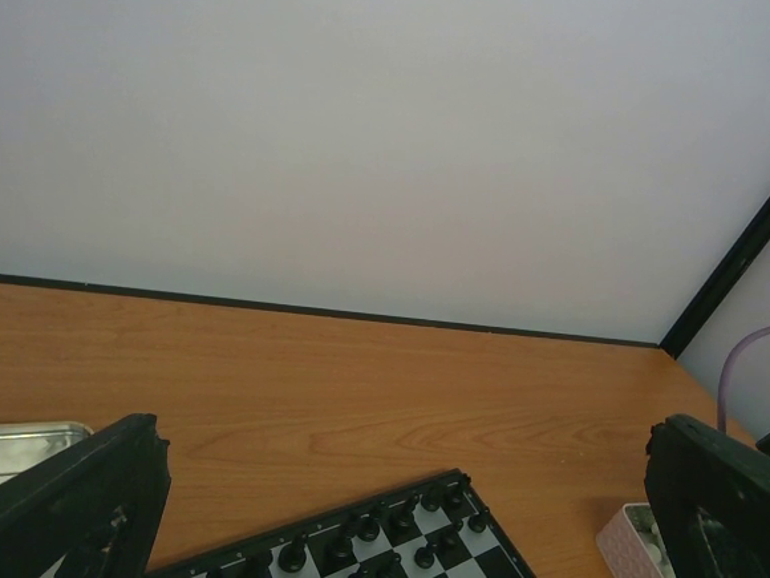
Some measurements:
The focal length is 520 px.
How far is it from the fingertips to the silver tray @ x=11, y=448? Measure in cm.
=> 37.6 cm
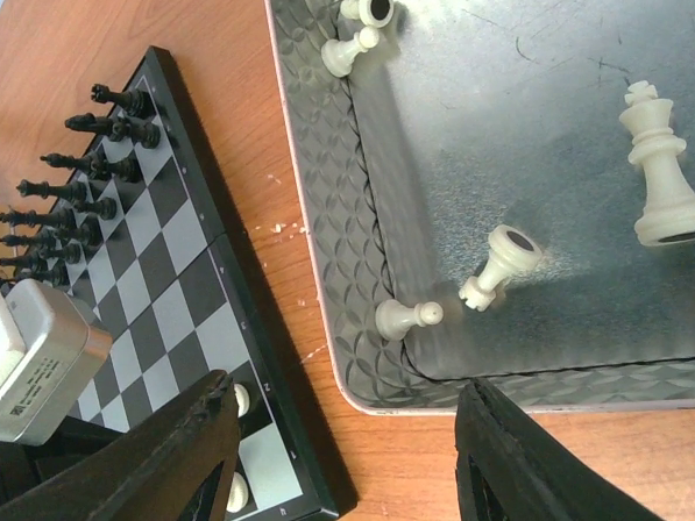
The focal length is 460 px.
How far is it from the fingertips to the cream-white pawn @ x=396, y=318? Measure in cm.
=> 7.5 cm
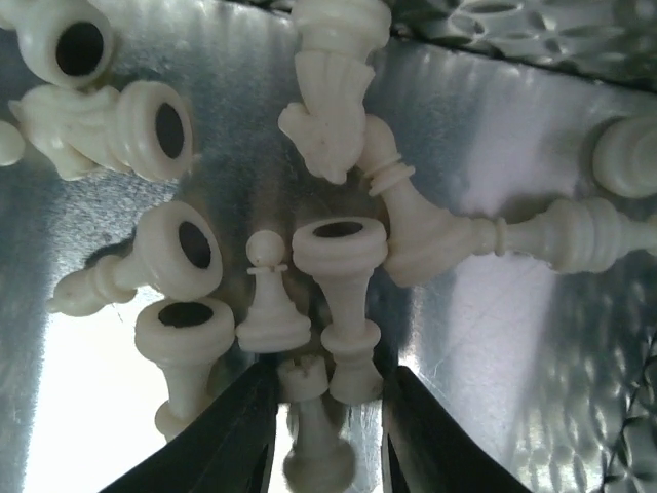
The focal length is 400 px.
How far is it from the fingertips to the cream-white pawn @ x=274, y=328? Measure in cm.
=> 2.5 cm
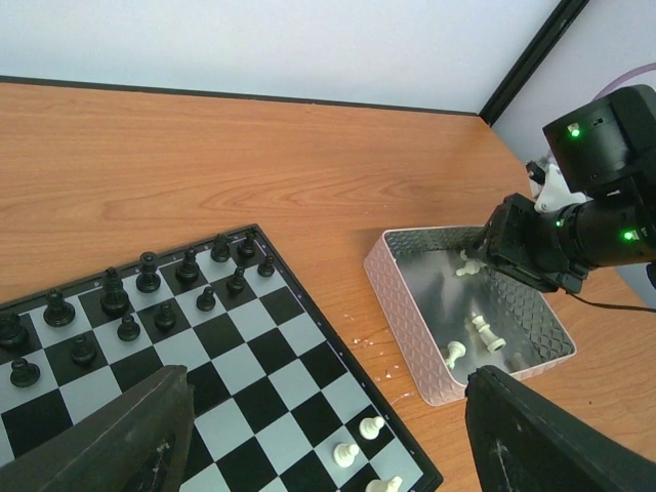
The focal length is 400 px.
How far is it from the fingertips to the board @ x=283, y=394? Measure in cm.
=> 23.2 cm
